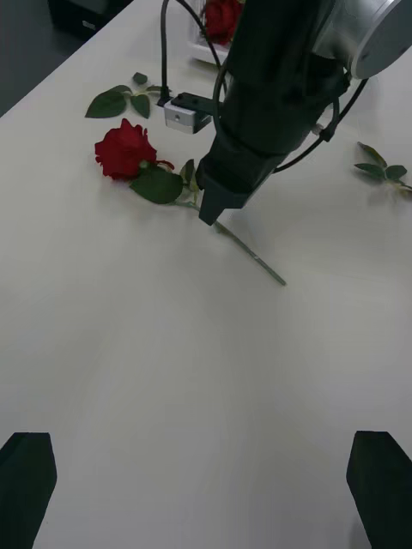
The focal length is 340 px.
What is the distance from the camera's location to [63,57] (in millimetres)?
1995

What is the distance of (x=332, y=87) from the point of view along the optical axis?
0.868 feet

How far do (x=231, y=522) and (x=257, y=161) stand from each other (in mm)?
326

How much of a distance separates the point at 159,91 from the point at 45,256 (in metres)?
0.383

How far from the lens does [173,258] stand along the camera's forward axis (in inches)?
16.62

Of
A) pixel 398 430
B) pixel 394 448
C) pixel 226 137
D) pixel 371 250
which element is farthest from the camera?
pixel 371 250

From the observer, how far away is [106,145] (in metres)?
0.424

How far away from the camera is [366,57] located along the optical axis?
0.762 feet

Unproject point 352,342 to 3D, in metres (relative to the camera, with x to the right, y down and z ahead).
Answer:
(0.178, 0.082, 0.402)

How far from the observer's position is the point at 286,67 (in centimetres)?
24.5

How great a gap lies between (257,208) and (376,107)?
43.4 cm

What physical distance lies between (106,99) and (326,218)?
0.405 meters

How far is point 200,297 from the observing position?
40.0 centimetres

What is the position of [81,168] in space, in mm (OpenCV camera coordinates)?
(-174, -151, 475)

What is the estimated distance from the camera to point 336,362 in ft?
1.263

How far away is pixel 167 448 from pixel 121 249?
23.0 cm

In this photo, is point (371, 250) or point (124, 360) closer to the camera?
point (124, 360)

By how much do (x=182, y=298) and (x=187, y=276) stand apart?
0.030m

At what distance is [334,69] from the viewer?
257 mm

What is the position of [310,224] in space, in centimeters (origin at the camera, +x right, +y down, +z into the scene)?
(15.5, -7.4, 49.1)

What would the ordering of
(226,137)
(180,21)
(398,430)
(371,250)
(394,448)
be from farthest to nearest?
(180,21) → (371,250) → (398,430) → (226,137) → (394,448)

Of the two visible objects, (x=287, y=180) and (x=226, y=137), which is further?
(x=287, y=180)

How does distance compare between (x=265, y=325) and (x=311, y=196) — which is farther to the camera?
(x=311, y=196)
